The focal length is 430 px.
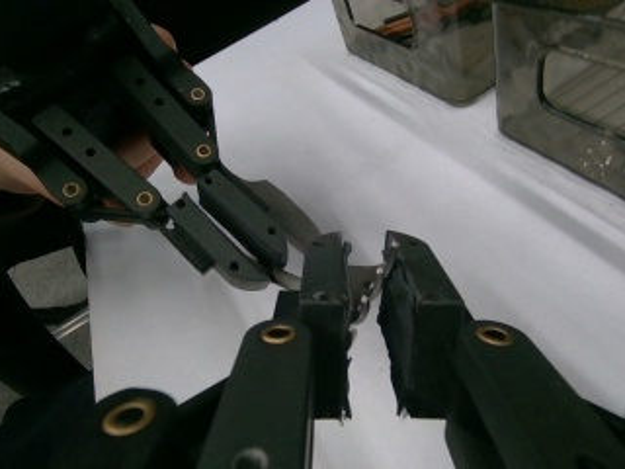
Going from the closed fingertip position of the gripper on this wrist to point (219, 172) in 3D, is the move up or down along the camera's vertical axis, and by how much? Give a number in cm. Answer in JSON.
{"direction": "up", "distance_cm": 3.0}

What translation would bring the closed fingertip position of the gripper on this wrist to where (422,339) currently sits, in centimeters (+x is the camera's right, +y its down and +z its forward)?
(0.9, 1.0, -3.8)

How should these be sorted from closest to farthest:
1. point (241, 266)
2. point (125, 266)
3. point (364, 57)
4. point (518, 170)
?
1. point (241, 266)
2. point (518, 170)
3. point (125, 266)
4. point (364, 57)

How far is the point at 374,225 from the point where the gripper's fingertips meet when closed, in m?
0.117

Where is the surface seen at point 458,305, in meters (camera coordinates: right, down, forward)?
(0.025, 0.012, 0.073)

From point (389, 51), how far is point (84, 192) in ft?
0.767

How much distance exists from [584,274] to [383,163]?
0.409 ft

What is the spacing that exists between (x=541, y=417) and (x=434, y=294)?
0.027m

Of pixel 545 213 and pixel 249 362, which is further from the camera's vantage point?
pixel 545 213

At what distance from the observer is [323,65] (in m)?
0.362

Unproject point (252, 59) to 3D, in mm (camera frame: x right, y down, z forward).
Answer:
(-59, -174, 422)

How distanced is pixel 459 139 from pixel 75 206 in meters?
0.199

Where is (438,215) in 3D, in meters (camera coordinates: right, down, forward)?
(0.064, -0.009, 0.214)

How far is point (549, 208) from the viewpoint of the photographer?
194mm

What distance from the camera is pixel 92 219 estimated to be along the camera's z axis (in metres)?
0.142

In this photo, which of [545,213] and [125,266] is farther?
[125,266]

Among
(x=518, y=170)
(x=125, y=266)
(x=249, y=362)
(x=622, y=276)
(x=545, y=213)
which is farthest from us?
(x=125, y=266)

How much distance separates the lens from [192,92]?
0.502 ft

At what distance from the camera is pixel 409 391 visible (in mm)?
78

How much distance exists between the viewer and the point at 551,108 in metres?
0.189

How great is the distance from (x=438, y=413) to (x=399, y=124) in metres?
0.225

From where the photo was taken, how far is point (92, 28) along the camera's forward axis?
0.483 ft

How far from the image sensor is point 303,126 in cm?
31.2

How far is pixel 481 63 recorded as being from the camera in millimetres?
243

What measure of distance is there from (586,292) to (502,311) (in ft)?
0.106

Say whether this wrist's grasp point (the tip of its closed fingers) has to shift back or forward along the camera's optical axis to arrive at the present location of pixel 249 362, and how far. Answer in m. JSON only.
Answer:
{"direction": "back", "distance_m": 0.048}

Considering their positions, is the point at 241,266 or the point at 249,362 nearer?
the point at 249,362
